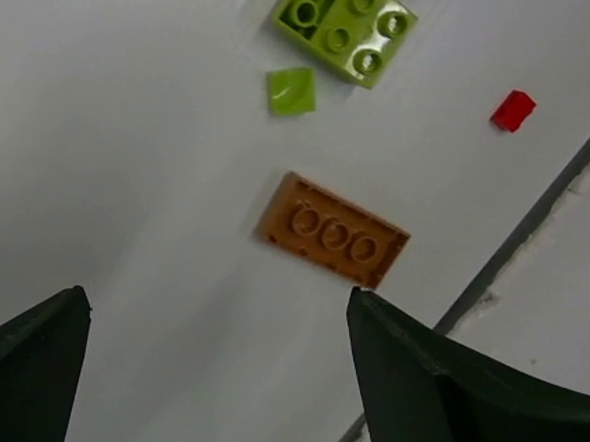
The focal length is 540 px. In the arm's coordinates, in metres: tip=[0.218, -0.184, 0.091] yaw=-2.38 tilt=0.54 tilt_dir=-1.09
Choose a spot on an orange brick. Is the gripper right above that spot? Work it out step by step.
Orange brick: at (310, 222)
Where the gripper would land: (189, 205)
Gap right in the image ≈ 0.052 m
Gap up in the image ≈ -0.009 m
Image right, in the arm's axes = (cos(yaw), sin(yaw)) = (cos(-2.38), sin(-2.38)) = (-0.724, -0.690)
Image up, in the arm's axes = (-sin(yaw), cos(yaw)) = (0.690, -0.724)
Move = gap right * image right + gap up * image up = 0.052 * (-0.724, -0.690) + (-0.009) * (0.690, -0.724) = (-0.044, -0.029) m
New position = tip + move = (0.218, -0.184) + (-0.044, -0.029) = (0.174, -0.213) m
Distance to move = sqrt((-0.044)^2 + (-0.029)^2) = 0.053 m
Lined up (within 0.02 m)? 0.053 >= 0.02, so no
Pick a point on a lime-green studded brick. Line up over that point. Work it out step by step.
Lime-green studded brick: at (335, 10)
Where the gripper would land: (189, 205)
Gap right in the image ≈ 0.054 m
Gap up in the image ≈ 0.076 m
Image right, in the arm's axes = (cos(yaw), sin(yaw)) = (cos(-2.38), sin(-2.38)) = (-0.724, -0.690)
Image up, in the arm's axes = (-sin(yaw), cos(yaw)) = (0.690, -0.724)
Move = gap right * image right + gap up * image up = 0.054 * (-0.724, -0.690) + 0.076 * (0.690, -0.724) = (0.013, -0.092) m
New position = tip + move = (0.218, -0.184) + (0.013, -0.092) = (0.231, -0.276) m
Distance to move = sqrt(0.013^2 + (-0.092)^2) = 0.093 m
Lined up already (within 0.02 m)? 0.093 >= 0.02, so no
